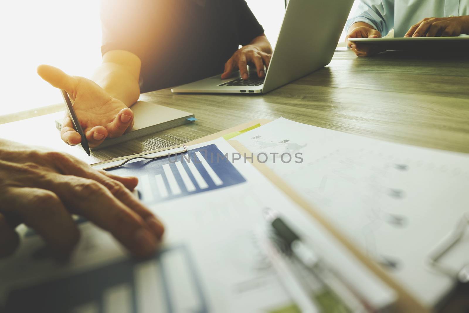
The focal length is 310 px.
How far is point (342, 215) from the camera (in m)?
0.24
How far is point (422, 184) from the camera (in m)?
0.25
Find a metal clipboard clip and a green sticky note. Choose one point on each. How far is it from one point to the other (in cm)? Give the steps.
Metal clipboard clip: pixel (139, 155), depth: about 36.1 cm
Green sticky note: pixel (239, 132), depth: about 39.0 cm
Gap in the image plane: about 12.0 cm
Depth gap = 39.0 - 36.1 = 2.9 cm
Straight-line distance = sqrt(gap in the image plane^2 + depth gap^2) = sqrt(12.0^2 + 2.9^2) = 12.3 cm
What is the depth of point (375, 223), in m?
0.23
